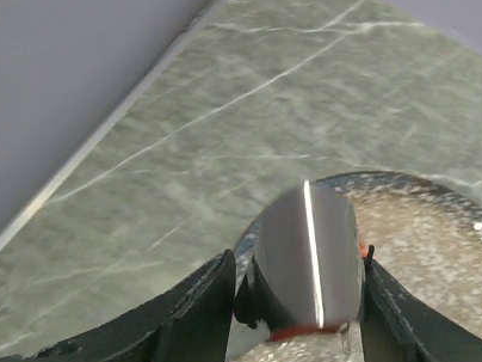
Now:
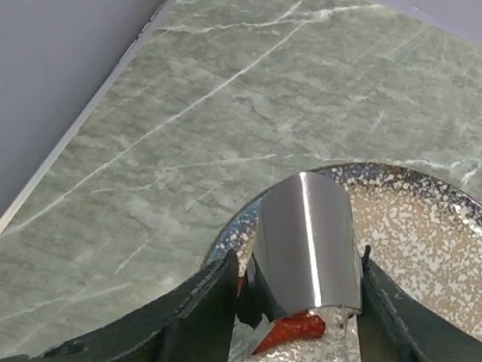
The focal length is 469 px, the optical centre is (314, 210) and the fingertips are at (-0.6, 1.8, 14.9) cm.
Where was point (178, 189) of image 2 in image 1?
[214, 178]
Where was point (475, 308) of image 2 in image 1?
out of view
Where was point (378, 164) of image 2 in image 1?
[406, 175]
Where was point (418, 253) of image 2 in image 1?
[435, 264]
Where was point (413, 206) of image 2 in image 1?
[435, 218]
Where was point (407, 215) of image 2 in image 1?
[429, 227]
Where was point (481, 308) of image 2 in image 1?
out of view
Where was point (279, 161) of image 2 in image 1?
[311, 162]
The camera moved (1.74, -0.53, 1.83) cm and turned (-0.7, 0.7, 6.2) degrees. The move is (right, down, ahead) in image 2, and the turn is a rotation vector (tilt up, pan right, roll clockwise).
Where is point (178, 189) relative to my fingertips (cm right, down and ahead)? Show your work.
Same point in image 1: (214, 178)
Lens distortion: small
Without the rotation = (214, 178) rotated by (0.7, -0.7, -6.2) degrees = (205, 183)
Parallax in x = 205 − 178 = 27 px
Pixels from centre = 205 − 314 = -109 px
Depth = (focal length × move right − pixels from centre × move ahead) ÷ parallax = (469 × 1.74 − (-109) × 1.83) ÷ 27 = (816.06 − (-199.47)) ÷ 27 = 1015.53 ÷ 27 = 37.6 cm
Right of the camera = (x − centre x) × depth ÷ focal length = (178 − 314) × 37.6 ÷ 469 = -10.9 cm
Down from the camera = (y − centre y) × depth ÷ focal length = (189 − 210) × 37.6 ÷ 469 = -1.7 cm
From the fingertips = (right, down, depth) − fingertips = (-10.9, -1.7, 37.6) − (-0.6, 1.8, 14.9) = (-10.3, -3.5, 22.7) cm
Between the fingers? no
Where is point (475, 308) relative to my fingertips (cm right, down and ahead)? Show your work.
Same point in image 1: out of view, so can't triangulate
Depth by eye ≈ 36.3 cm
Right of the camera = (x − centre x) × depth ÷ focal length = (475 − 314) × 36.3 ÷ 469 = 12.5 cm
Down from the camera = (y − centre y) × depth ÷ focal length = (308 − 210) × 36.3 ÷ 469 = 7.6 cm
From the fingertips = (right, down, depth) − fingertips = (12.5, 7.6, 36.3) − (-0.6, 1.8, 14.9) = (13.1, 5.8, 21.4) cm
Between the fingers? no
